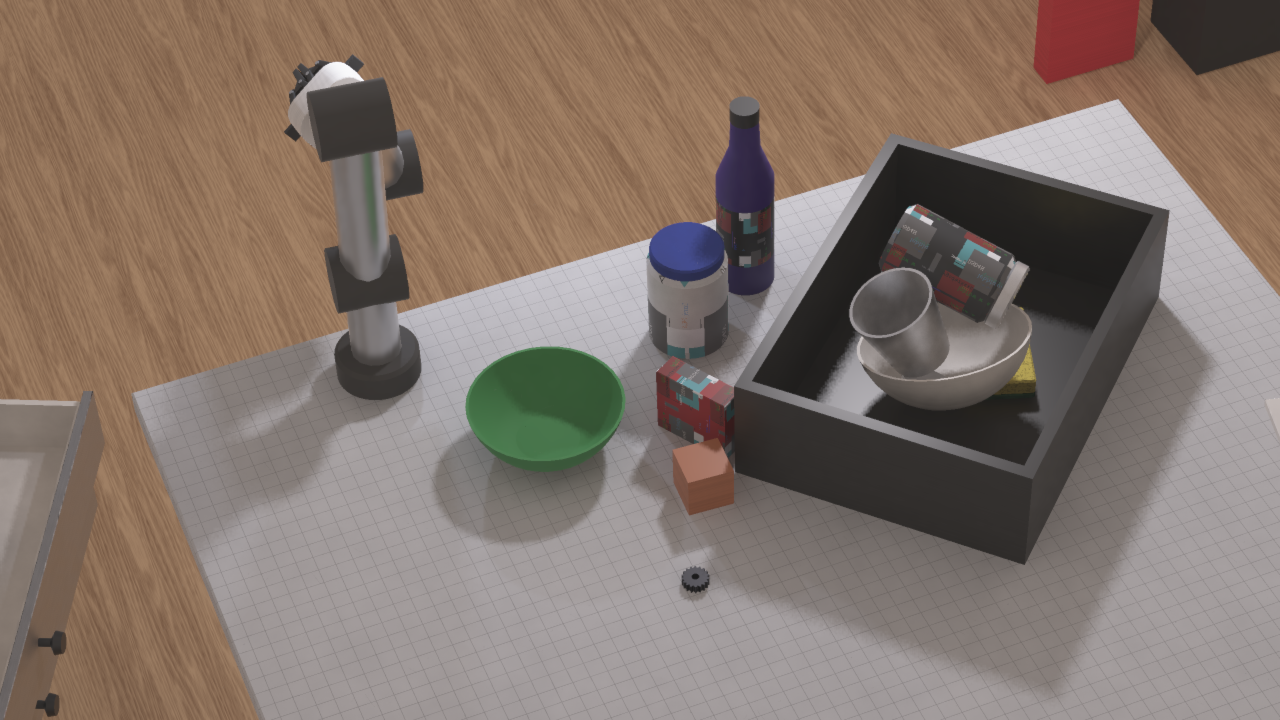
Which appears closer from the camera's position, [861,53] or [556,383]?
[556,383]

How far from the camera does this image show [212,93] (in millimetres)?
4639

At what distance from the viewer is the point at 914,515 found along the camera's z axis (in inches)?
112.98

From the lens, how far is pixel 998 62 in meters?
4.634

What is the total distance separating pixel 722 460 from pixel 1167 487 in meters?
0.433

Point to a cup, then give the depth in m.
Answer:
[901, 321], 2.948 m

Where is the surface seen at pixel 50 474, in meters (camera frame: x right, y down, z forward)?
(-0.703, 0.137, 3.589)

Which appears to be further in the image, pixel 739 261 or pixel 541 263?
pixel 541 263

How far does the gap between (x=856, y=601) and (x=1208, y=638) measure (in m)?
0.326

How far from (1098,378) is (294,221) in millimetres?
1794

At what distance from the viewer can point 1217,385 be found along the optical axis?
3.007 m

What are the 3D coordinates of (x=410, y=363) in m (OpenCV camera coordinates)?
(-0.230, 0.004, 3.017)

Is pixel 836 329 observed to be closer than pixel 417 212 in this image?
Yes

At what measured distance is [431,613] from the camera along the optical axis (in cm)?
282.8

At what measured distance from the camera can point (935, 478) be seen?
9.255 feet

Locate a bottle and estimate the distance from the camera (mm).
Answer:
(746, 202), 3028 mm

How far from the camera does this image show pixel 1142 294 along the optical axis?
9.875 ft

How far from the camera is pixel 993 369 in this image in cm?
287.0

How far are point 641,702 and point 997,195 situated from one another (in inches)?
27.34
